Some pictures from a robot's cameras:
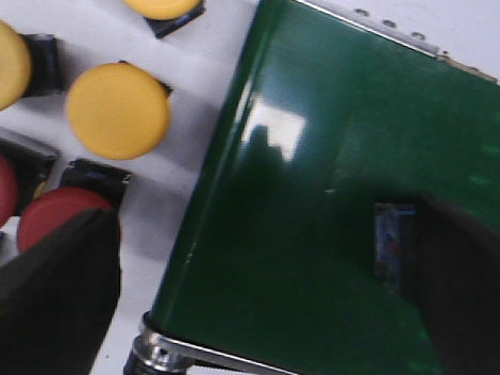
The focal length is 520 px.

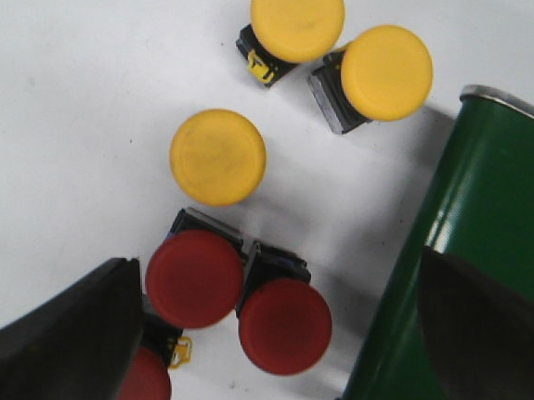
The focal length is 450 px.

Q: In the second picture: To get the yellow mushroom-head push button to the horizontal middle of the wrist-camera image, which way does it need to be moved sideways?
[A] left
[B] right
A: A
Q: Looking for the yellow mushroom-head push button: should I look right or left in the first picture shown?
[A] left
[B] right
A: A
